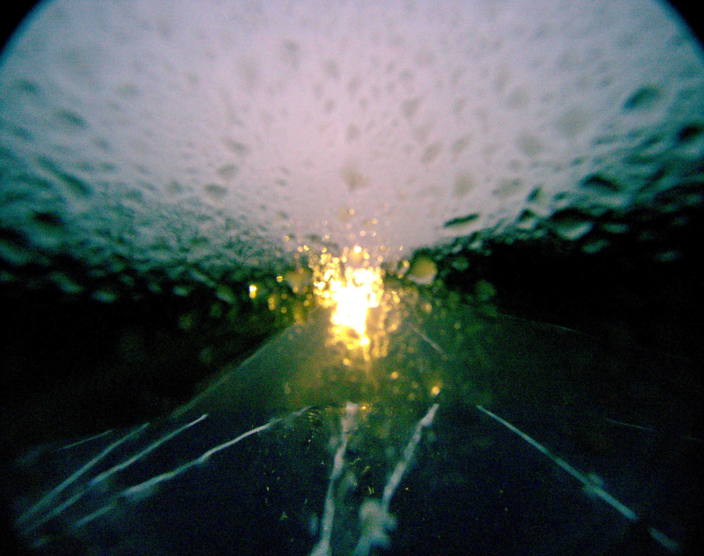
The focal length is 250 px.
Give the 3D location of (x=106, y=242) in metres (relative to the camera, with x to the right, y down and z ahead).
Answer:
(-36.21, -5.57, 36.20)

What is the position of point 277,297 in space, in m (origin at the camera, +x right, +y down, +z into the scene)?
(-6.34, 1.44, 20.54)

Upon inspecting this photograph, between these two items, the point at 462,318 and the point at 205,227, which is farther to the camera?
the point at 205,227

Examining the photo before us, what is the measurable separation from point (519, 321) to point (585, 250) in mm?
6428

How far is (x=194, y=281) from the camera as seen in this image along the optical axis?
17.8 meters

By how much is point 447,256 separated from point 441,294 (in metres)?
8.49

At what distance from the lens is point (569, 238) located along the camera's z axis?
12491mm

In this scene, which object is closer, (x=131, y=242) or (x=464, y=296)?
(x=464, y=296)

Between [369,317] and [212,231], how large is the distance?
61624mm

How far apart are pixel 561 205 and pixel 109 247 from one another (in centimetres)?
5223

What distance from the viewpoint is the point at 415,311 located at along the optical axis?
11834mm

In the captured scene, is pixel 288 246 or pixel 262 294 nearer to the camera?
pixel 262 294

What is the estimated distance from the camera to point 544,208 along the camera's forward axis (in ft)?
51.1

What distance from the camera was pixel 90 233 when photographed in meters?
37.7

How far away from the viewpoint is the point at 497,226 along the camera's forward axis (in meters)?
21.6

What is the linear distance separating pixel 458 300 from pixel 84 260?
5153 cm

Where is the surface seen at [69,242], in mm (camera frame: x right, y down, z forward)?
(-37883, -5103, 33039)

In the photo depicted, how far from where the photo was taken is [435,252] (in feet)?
116

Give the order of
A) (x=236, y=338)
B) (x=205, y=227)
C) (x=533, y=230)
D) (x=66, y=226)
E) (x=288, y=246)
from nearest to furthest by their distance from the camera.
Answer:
(x=236, y=338) < (x=533, y=230) < (x=66, y=226) < (x=205, y=227) < (x=288, y=246)

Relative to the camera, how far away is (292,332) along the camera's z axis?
7.85 meters

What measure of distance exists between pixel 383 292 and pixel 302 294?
362 inches

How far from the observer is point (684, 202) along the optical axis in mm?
9064

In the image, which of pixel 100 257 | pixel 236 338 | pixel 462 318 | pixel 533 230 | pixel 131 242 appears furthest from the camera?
pixel 131 242
